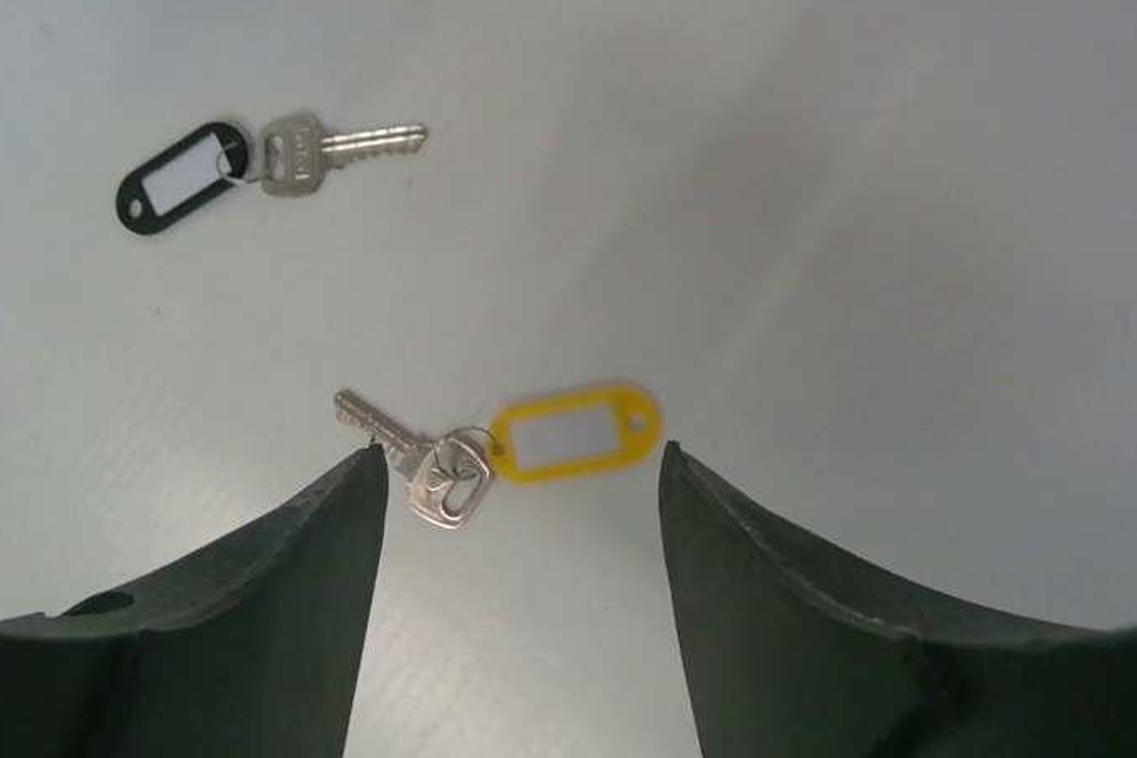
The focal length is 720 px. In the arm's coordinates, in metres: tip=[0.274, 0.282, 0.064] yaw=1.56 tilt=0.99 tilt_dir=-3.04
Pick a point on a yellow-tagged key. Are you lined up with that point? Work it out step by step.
Yellow-tagged key: at (577, 434)
Where the gripper would land if lowered straight down: (554, 461)
Gap right in the picture ~ 0.007 m
Gap up in the picture ~ 0.008 m
Picture right, in the arm's axes = (cos(yaw), sin(yaw)) = (cos(1.56), sin(1.56)) = (0.011, 1.000)
Picture up, in the arm's axes = (-sin(yaw), cos(yaw)) = (-1.000, 0.011)
Move = gap right * picture right + gap up * picture up = 0.007 * (0.011, 1.000) + 0.008 * (-1.000, 0.011) = (-0.008, 0.007) m
New position = tip + move = (0.274, 0.282) + (-0.008, 0.007) = (0.266, 0.289) m
Distance to move = sqrt((-0.008)**2 + 0.007**2) = 0.011 m
Lined up (within 0.02 m)? 0.011 < 0.02, so yes
